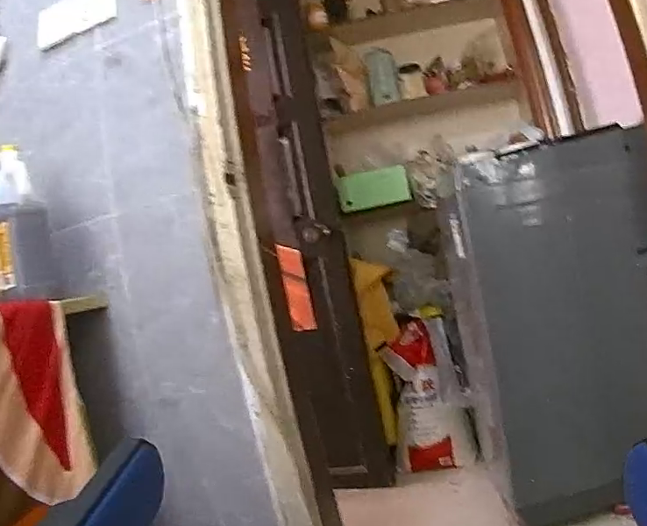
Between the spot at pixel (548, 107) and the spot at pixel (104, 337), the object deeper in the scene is the spot at pixel (548, 107).
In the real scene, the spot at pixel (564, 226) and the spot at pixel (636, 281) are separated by twenty centimetres, point to point.
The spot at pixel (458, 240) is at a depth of one hundred thirteen centimetres.
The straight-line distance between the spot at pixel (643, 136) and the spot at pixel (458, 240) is forty-seven centimetres.
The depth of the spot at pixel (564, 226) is one hundred one centimetres.
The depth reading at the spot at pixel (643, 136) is ninety-eight centimetres.
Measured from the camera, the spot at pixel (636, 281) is ninety-eight centimetres away.
